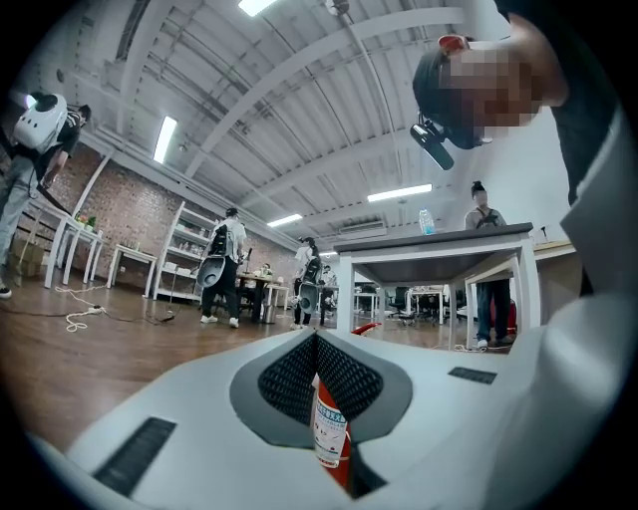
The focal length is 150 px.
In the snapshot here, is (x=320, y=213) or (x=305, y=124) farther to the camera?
(x=320, y=213)

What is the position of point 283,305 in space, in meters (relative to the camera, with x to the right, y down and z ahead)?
(-1.297, 1.981, 5.490)

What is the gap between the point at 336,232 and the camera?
17.943 ft

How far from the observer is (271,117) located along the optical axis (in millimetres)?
1791

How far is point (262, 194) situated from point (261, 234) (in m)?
1.859

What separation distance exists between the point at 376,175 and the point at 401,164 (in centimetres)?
55.6

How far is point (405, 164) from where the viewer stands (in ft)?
7.996

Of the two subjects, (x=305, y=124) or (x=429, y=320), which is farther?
(x=429, y=320)

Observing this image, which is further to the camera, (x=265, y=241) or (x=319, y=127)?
(x=265, y=241)

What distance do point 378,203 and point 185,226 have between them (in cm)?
478.5

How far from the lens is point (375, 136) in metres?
2.013

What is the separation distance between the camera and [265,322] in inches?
95.53

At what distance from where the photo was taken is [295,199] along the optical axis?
3914 mm

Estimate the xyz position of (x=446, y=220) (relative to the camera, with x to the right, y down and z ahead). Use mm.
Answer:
(4063, -1047, 3846)

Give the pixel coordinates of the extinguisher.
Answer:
(330,431)

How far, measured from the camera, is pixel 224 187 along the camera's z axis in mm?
3424

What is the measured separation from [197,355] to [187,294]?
2824 mm

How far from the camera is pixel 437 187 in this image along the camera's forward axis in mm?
2804
